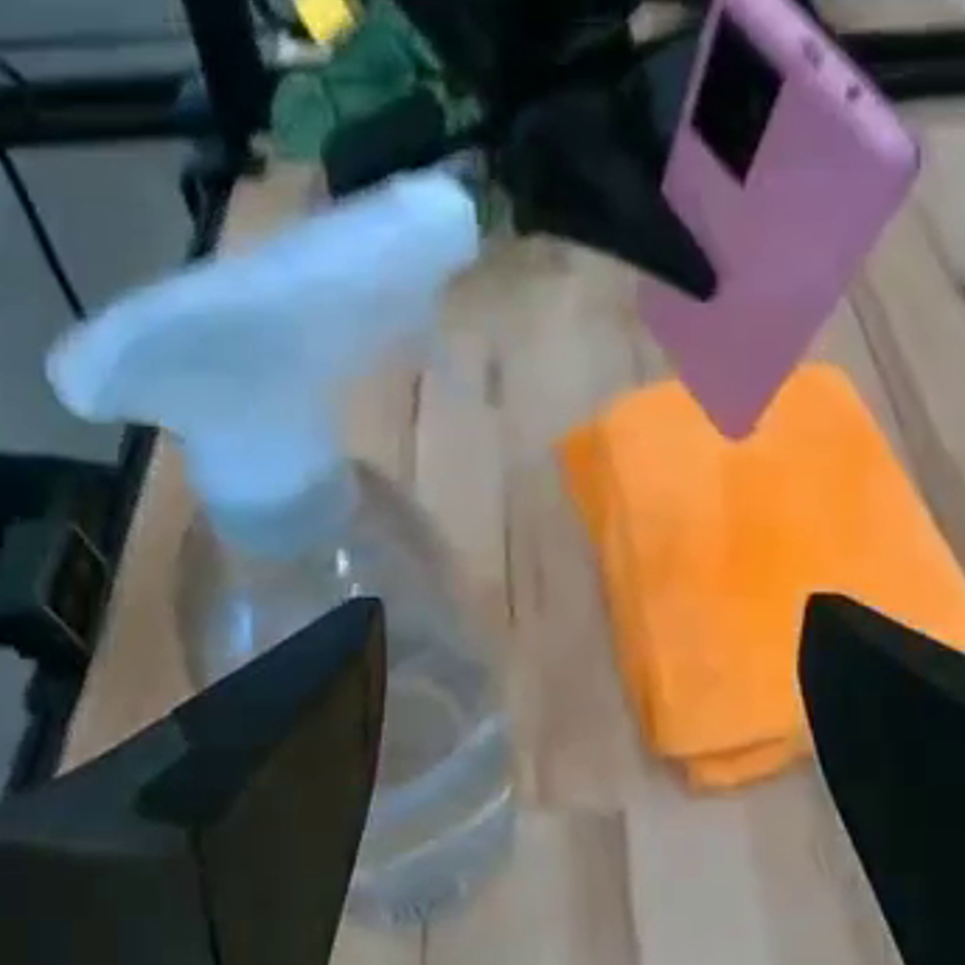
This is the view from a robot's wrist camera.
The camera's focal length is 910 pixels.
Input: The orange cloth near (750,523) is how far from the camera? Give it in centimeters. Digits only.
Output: 42.3
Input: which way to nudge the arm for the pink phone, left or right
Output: right
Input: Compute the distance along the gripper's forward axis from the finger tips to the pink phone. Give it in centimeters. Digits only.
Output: 15.8
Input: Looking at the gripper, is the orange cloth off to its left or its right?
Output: right
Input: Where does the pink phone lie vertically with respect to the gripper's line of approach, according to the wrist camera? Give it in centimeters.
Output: up: 5.0
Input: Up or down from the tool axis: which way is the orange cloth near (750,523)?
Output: down
